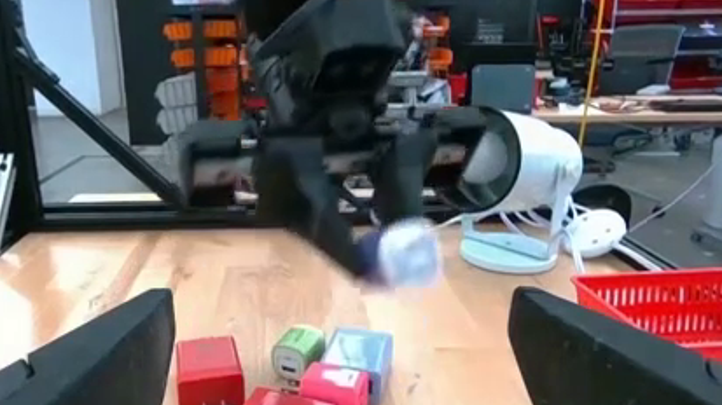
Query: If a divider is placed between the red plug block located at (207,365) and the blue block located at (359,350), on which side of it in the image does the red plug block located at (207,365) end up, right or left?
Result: left
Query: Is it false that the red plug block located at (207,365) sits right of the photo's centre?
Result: yes
